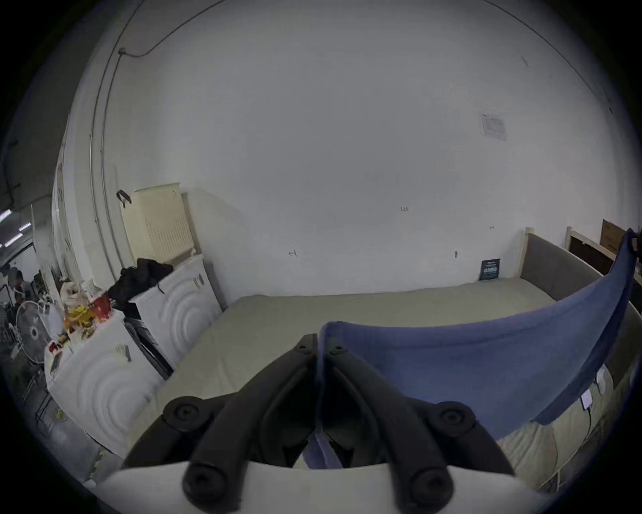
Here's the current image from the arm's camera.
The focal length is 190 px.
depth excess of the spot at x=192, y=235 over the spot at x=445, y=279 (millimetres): 160
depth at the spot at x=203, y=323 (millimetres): 1004
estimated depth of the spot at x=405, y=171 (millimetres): 843
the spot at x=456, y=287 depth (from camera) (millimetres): 946
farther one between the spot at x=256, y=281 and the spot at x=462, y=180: spot at x=256, y=281
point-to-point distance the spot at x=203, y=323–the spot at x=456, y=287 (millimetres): 1569
